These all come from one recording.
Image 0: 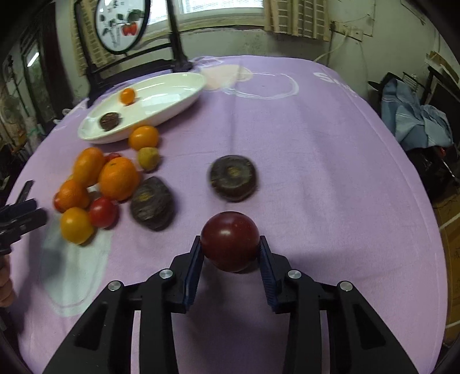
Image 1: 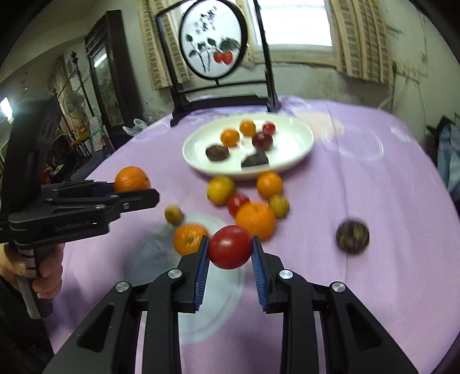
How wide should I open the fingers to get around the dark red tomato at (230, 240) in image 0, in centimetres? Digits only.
4
